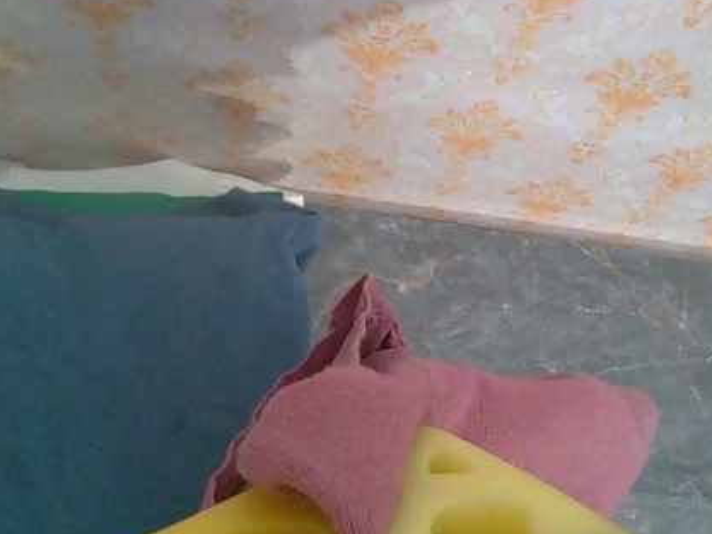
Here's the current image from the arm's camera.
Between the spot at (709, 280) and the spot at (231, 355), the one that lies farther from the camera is the spot at (709, 280).
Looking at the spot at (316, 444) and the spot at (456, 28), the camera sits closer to the spot at (316, 444).
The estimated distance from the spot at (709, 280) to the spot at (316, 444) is 50 centimeters.
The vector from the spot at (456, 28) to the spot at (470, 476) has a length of 29 centimeters.
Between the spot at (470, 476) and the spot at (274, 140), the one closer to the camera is the spot at (470, 476).
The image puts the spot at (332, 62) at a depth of 35 centimeters.
